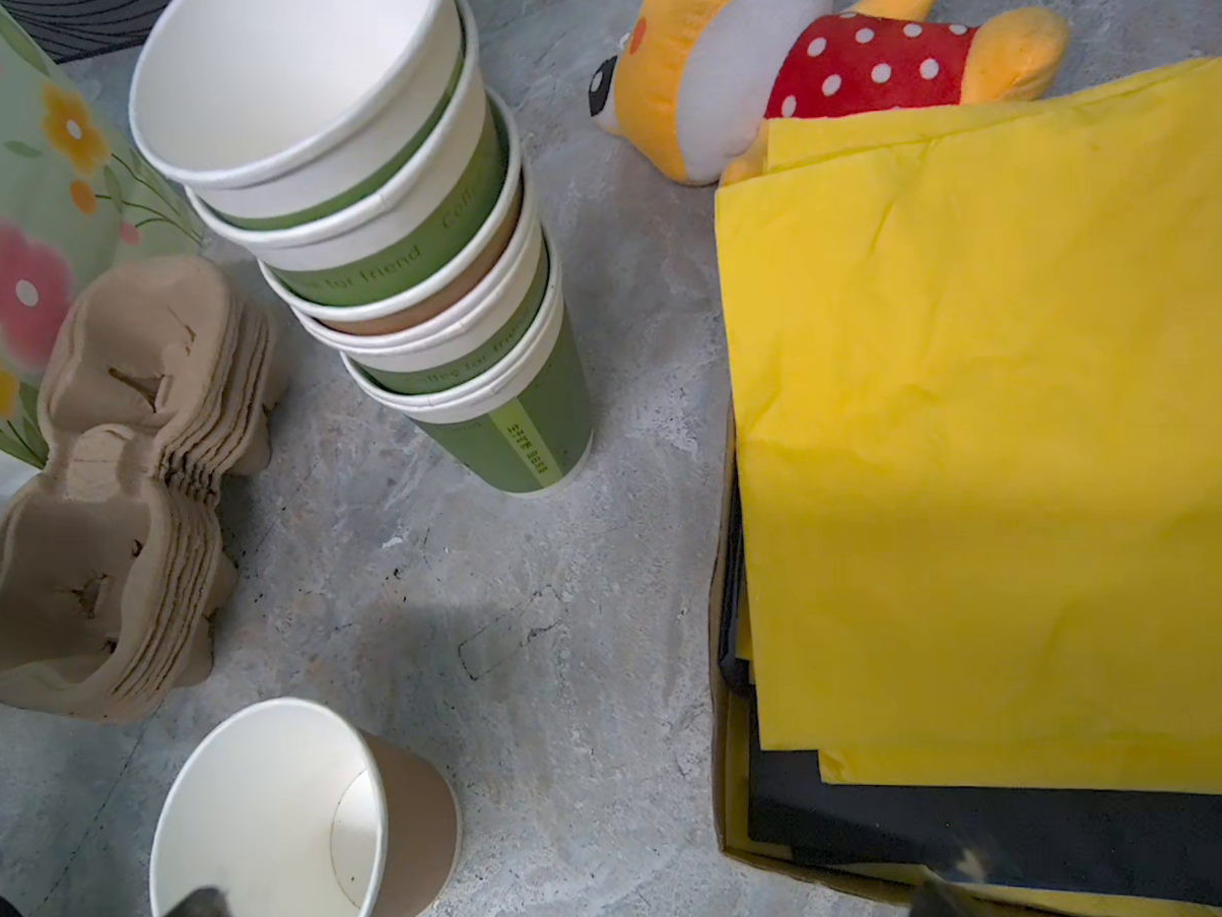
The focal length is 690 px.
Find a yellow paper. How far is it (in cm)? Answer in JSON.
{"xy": [1125, 334], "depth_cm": 22.8}
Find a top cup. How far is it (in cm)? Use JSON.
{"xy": [299, 59], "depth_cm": 19.5}
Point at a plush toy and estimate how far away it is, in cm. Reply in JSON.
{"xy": [739, 51], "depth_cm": 31.2}
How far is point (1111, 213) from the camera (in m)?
0.230
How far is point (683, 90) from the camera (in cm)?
32.3
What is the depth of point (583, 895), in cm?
27.8
